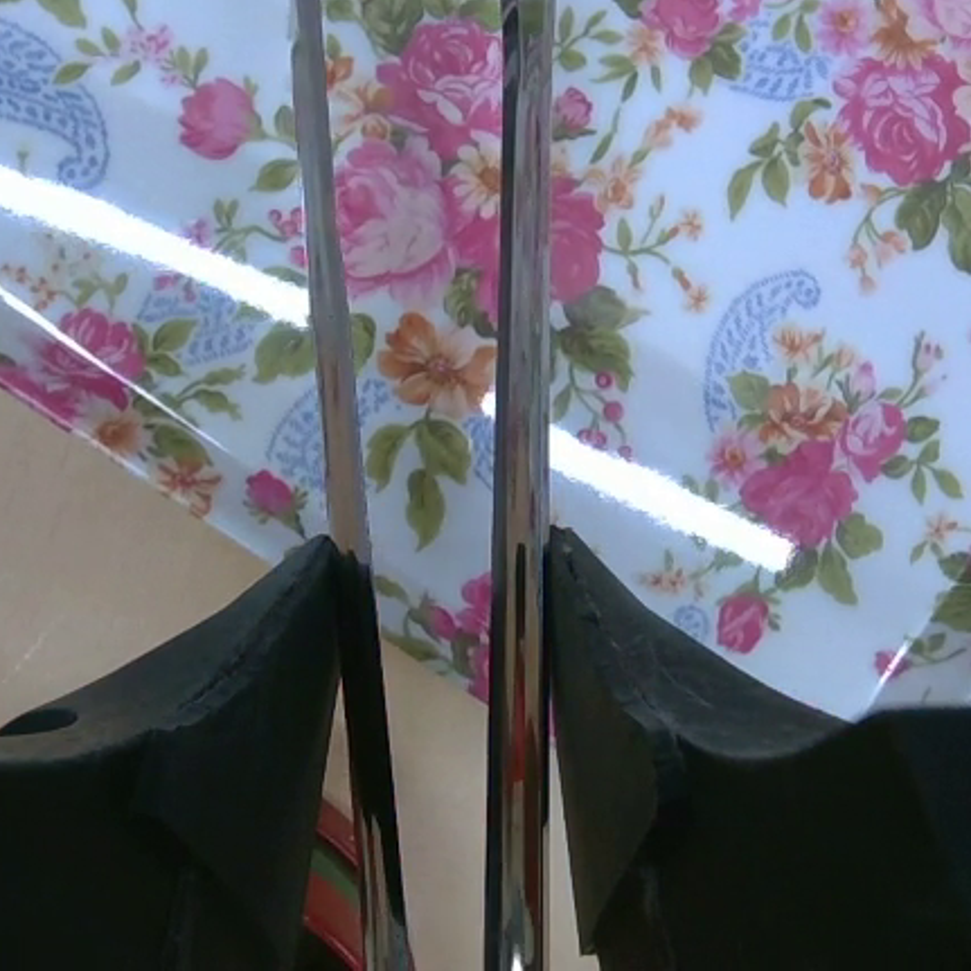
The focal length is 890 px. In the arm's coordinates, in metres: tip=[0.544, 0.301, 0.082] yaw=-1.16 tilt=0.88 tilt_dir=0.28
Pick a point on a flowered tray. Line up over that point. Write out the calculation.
Flowered tray: pixel (872, 131)
Spot straight below the gripper: (424, 529)
Error right in the picture ≈ 0.098 m
Error up in the picture ≈ 0.084 m
Picture right, in the arm's axes = (cos(yaw), sin(yaw)) = (cos(-1.16), sin(-1.16)) = (0.399, -0.917)
Picture up, in the arm's axes = (-sin(yaw), cos(yaw)) = (0.917, 0.399)
Move = error right · picture right + error up · picture up = 0.098 · (0.399, -0.917) + 0.084 · (0.917, 0.399) = (0.116, -0.056) m
Target = tip + move = (0.544, 0.301) + (0.116, -0.056) = (0.660, 0.245) m
Distance to move = √(0.116² + (-0.056)²) = 0.129 m
Lined up to begin with (within 0.02 m)? 0.129 ≥ 0.02, so no
